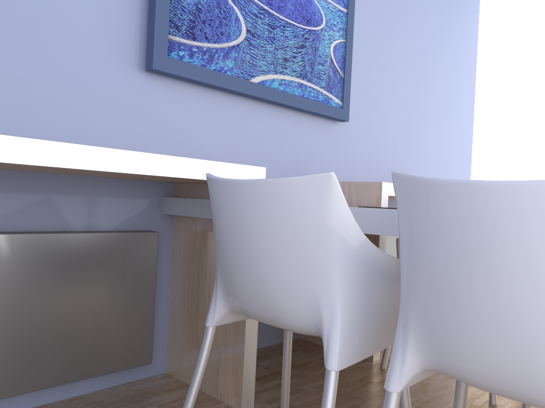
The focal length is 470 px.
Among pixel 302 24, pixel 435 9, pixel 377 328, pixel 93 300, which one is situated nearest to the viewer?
pixel 377 328

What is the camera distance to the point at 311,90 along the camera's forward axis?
2.41m

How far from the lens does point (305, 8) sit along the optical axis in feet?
7.72

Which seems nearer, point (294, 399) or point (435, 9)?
point (294, 399)

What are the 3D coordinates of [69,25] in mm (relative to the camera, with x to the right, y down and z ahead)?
(-688, -605, 1598)

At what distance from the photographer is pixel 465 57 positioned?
153 inches

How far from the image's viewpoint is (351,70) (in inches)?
104

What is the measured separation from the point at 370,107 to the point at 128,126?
1.66 m

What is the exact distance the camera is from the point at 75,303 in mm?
1569

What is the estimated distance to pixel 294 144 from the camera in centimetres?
243

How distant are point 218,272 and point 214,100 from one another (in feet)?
3.28

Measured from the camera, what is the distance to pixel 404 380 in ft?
2.98

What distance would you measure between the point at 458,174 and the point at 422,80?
0.93 m

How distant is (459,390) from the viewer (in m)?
1.14

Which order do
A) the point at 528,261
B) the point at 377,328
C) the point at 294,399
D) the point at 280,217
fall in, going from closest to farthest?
the point at 528,261 < the point at 280,217 < the point at 377,328 < the point at 294,399

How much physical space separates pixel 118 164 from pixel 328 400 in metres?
0.78

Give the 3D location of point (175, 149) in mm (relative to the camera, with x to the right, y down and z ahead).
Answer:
(-395, -222, 1920)

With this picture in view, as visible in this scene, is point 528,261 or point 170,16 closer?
point 528,261

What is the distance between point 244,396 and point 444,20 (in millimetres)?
3181

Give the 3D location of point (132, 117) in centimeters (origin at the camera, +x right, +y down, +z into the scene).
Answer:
(-53, -33, 178)

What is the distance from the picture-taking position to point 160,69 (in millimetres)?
1774

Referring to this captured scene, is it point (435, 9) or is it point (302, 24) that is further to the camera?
point (435, 9)

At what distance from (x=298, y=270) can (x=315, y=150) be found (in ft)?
5.18
